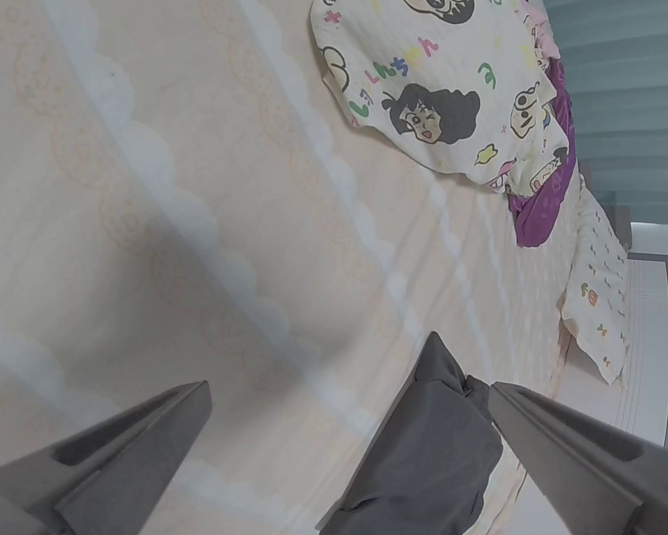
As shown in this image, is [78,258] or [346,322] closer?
[78,258]

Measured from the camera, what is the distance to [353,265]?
0.17 m

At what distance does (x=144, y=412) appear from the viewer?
7.1 centimetres

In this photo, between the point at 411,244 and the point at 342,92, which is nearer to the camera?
the point at 342,92

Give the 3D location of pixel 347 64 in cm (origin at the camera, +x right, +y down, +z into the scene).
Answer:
(0.6, -10.2, 13.4)

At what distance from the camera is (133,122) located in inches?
3.51

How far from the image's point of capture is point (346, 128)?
0.16m

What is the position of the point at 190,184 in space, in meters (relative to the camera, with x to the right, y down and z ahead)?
(-0.055, -0.031, 0.108)

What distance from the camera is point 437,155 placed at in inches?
7.65

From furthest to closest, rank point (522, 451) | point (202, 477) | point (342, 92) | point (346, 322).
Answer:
1. point (346, 322)
2. point (342, 92)
3. point (202, 477)
4. point (522, 451)

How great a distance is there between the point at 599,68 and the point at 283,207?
1.62m

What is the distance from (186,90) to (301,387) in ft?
0.49

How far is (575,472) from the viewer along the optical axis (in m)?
0.05

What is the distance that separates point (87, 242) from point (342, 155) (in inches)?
4.91

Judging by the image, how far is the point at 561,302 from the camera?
71.9cm

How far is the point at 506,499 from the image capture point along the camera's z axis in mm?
597

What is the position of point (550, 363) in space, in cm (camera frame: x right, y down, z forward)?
(62.1, 28.8, 74.5)

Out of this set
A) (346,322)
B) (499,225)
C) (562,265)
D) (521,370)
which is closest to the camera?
(346,322)

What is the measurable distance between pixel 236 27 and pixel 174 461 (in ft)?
0.54

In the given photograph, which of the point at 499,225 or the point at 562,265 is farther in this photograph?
the point at 562,265

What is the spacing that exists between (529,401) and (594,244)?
1.15 meters

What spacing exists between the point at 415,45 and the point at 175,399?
7.18 inches

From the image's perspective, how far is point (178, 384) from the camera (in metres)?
0.11
